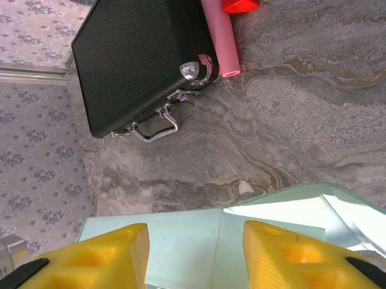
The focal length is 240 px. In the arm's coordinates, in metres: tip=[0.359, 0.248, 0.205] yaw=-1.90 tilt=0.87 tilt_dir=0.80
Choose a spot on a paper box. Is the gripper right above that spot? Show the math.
Paper box: pixel (193, 241)
Going straight down, the gripper lands at: (339, 165)
Offset right in the picture ≈ -0.033 m
Offset up in the picture ≈ -0.026 m
Picture right, in the arm's axes = (cos(yaw), sin(yaw)) = (cos(-1.90), sin(-1.90)) = (-0.323, -0.946)
Picture up, in the arm's axes = (-sin(yaw), cos(yaw)) = (0.946, -0.323)
Move = offset right × picture right + offset up × picture up = -0.033 × (-0.323, -0.946) + (-0.026) × (0.946, -0.323) = (-0.014, 0.040) m
Goal = tip + move = (0.359, 0.248) + (-0.014, 0.040) = (0.345, 0.288) m
Length of the move = √((-0.014)² + 0.040²) = 0.042 m
Lined up (within 0.02 m)? 0.042 ≥ 0.02, so no
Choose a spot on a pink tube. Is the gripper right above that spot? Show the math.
Pink tube: pixel (220, 36)
Going straight down, the gripper lands at: (339, 165)
Offset right in the picture ≈ -0.115 m
Offset up in the picture ≈ 0.138 m
Picture right, in the arm's axes = (cos(yaw), sin(yaw)) = (cos(-1.90), sin(-1.90)) = (-0.323, -0.946)
Picture up, in the arm's axes = (-sin(yaw), cos(yaw)) = (0.946, -0.323)
Move = offset right × picture right + offset up × picture up = -0.115 × (-0.323, -0.946) + 0.138 × (0.946, -0.323) = (0.168, 0.064) m
Goal = tip + move = (0.359, 0.248) + (0.168, 0.064) = (0.527, 0.312) m
Length of the move = √(0.168² + 0.064²) = 0.180 m
Lined up (within 0.02 m)? 0.180 ≥ 0.02, so no
